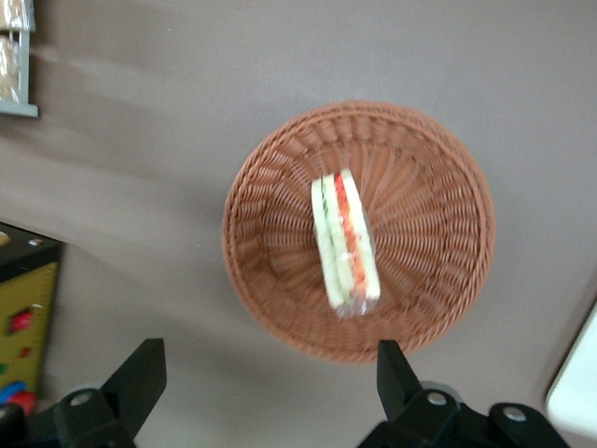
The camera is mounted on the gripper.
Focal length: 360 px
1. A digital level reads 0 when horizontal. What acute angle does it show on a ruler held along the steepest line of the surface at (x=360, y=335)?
52°
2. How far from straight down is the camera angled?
12°
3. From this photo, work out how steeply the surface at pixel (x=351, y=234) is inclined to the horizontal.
38°
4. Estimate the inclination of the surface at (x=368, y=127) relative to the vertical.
32°
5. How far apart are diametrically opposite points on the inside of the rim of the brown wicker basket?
27.3 centimetres
